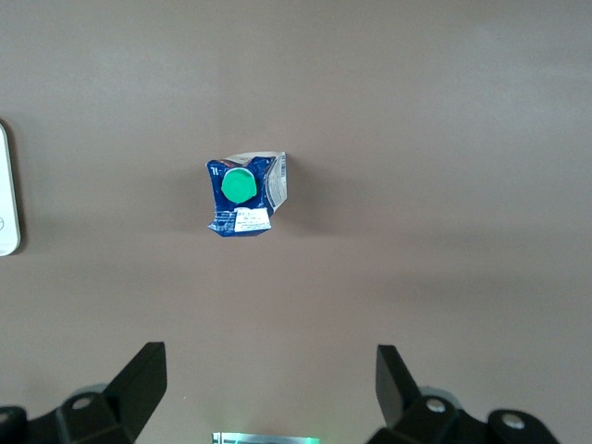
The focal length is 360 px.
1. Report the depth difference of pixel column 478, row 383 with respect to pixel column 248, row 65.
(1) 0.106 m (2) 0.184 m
(1) 0.106 m
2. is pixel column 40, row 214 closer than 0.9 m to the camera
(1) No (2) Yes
(2) Yes
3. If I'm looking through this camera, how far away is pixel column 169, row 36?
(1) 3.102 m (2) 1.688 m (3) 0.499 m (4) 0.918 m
(3) 0.499 m
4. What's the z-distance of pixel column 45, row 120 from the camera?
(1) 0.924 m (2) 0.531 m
(2) 0.531 m
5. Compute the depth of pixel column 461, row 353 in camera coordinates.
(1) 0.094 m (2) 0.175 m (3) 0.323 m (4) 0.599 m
(4) 0.599 m
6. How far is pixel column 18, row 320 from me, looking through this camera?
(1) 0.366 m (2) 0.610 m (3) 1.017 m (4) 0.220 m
(2) 0.610 m
